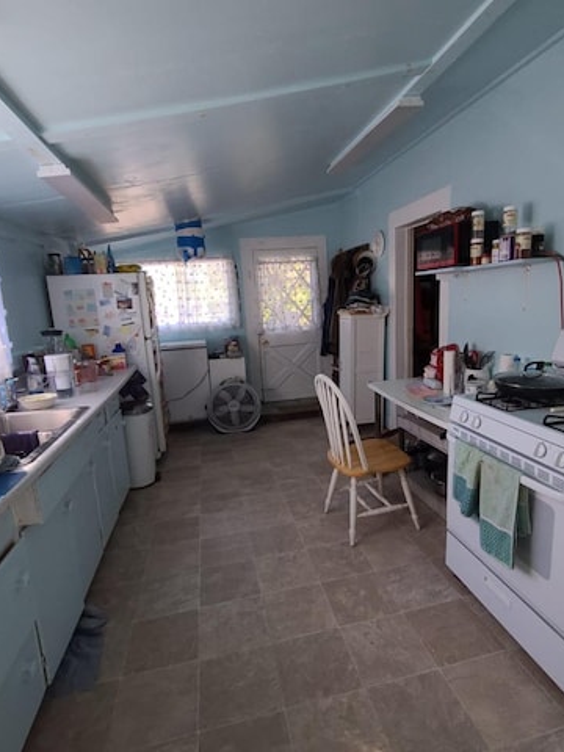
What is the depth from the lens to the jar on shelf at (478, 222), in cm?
218.9
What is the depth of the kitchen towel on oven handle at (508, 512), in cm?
147.9
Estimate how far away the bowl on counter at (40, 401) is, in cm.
224.4
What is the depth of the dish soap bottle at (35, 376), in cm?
267.2
